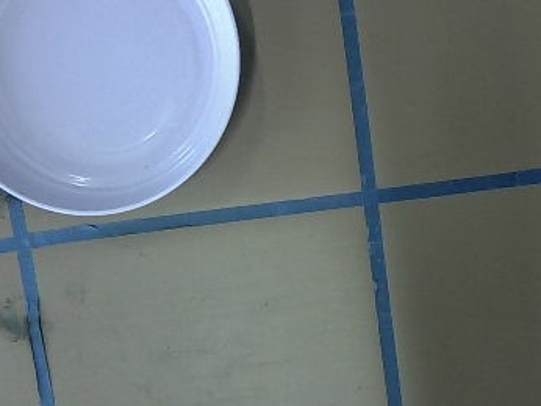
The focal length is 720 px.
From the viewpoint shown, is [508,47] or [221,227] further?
[221,227]

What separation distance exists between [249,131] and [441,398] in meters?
0.224

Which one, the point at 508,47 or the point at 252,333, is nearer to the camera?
the point at 508,47

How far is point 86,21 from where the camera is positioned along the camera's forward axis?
19.22 inches

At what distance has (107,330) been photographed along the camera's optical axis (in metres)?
0.513

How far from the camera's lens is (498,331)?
1.566ft

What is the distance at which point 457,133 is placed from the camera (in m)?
0.467

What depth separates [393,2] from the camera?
0.464 metres

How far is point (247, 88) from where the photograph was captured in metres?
0.482

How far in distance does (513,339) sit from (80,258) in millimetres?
300

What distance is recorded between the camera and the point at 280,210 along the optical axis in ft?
1.602

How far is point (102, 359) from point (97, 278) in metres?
0.057

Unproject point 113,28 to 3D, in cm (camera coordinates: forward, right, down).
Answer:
(48.7, -10.3, -11.5)

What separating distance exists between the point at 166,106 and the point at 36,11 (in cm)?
10.5

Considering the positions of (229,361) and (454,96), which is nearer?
(454,96)

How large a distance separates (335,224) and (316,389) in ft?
0.380

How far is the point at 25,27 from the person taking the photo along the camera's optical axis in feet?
1.617

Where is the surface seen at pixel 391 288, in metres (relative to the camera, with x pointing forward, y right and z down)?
(0.484, 0.082, 0.058)

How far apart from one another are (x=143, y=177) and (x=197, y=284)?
0.082 metres

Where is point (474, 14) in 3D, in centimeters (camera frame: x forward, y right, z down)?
(45.8, 13.2, -12.2)

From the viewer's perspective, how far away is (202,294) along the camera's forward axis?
0.501 m
